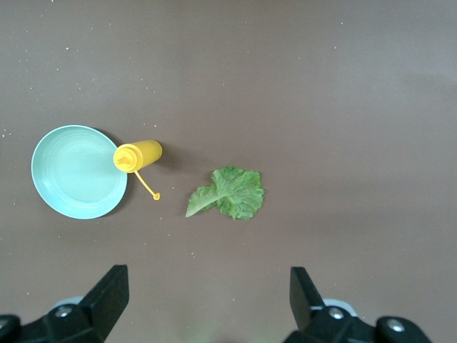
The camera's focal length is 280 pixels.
Which way along the image's horizontal axis does the leaf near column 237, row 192 need to go to meet the yellow squeeze bottle? Reply with left or right. left
Up or down: which image direction moves the gripper away from the yellow squeeze bottle? down
